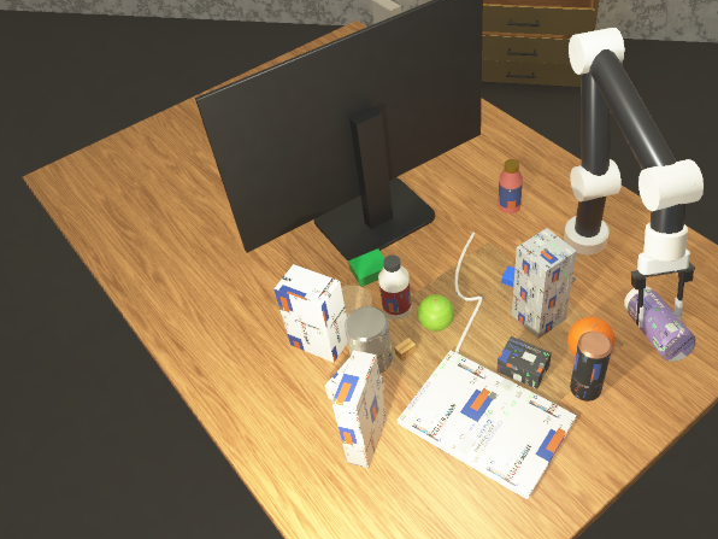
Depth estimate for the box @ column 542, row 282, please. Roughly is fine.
1.2 metres

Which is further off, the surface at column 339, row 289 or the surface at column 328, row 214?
the surface at column 328, row 214

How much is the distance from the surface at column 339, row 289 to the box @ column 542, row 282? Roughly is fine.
0.3 metres

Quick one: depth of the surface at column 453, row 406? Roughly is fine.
1.2 metres

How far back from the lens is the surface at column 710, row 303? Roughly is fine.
1.3 metres

